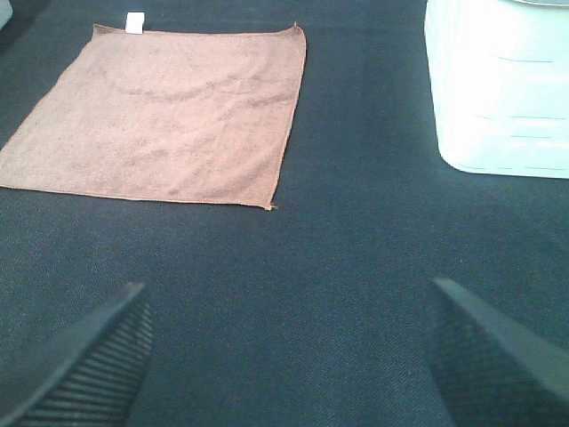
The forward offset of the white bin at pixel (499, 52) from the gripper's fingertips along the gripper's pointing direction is 267 mm.
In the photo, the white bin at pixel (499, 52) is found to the right of the gripper.
